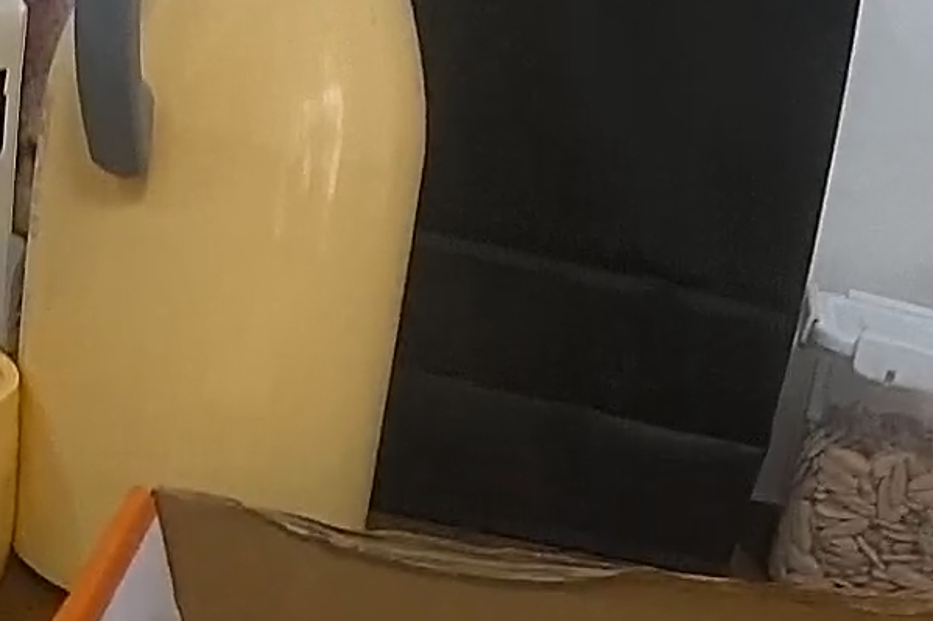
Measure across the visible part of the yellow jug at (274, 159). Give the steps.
True size ≈ 13.0 cm
Endpoints: (43, 128), (418, 179)
Size in pixels = √((418 − 43)² + (179 − 128)²) = 378 px
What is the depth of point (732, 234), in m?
0.47
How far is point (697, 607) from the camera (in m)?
0.34
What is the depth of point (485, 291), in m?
0.50
